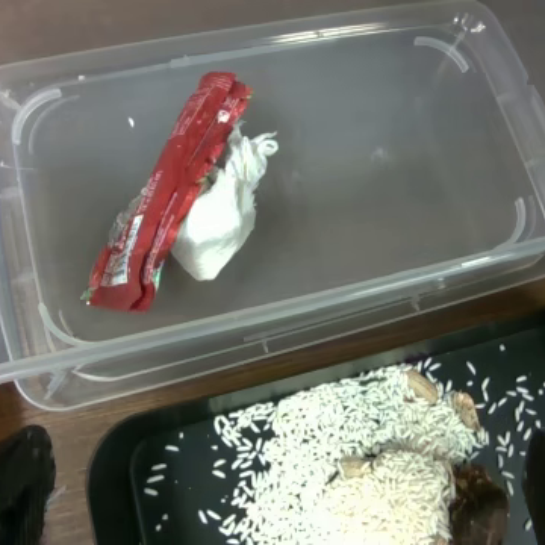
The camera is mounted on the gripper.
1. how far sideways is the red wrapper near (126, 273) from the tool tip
Roughly 7.0 cm left for the red wrapper near (126, 273).
